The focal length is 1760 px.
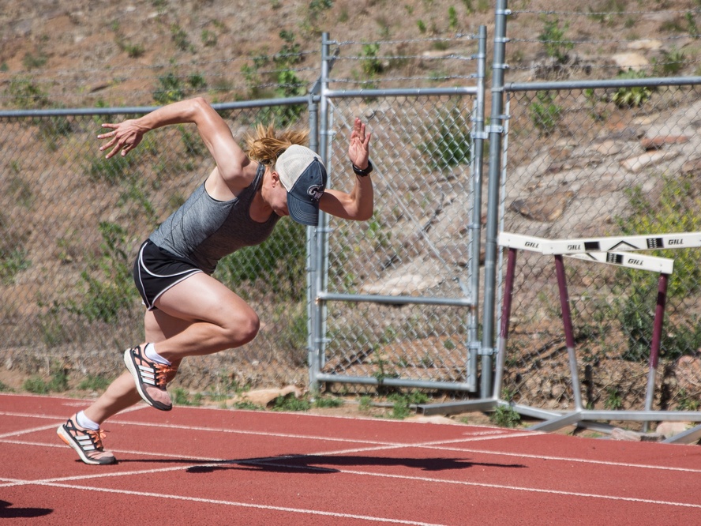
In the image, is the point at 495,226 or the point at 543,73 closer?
the point at 495,226

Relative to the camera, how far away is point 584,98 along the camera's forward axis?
24332 mm

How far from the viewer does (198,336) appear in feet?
31.5

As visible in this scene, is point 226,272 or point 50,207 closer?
point 226,272

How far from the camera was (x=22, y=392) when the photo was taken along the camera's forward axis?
1772 cm

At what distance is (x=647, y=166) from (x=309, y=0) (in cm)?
2052

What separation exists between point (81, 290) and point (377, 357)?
7.00m

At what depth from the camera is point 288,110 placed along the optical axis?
86.0ft

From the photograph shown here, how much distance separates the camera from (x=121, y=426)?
1356 cm

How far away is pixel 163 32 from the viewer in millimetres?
40797

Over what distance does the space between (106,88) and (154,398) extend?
27.6 meters

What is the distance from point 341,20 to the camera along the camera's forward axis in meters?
37.4

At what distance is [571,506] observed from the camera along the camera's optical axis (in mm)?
8551

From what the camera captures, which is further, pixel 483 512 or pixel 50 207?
pixel 50 207

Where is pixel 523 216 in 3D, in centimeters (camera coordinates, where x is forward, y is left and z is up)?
(2065, -204, 54)

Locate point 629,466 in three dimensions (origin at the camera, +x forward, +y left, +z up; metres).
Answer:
(10.81, -1.72, -1.25)

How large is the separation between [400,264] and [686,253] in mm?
5189

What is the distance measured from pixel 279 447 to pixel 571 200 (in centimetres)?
946

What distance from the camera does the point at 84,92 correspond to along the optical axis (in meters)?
36.1

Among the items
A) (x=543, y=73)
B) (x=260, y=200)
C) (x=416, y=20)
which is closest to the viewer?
(x=260, y=200)

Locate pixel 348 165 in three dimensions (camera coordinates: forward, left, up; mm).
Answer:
(20875, 23, 1159)

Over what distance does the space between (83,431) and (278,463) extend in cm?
122

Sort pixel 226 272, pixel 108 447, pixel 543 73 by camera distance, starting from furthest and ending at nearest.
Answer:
pixel 543 73 → pixel 226 272 → pixel 108 447
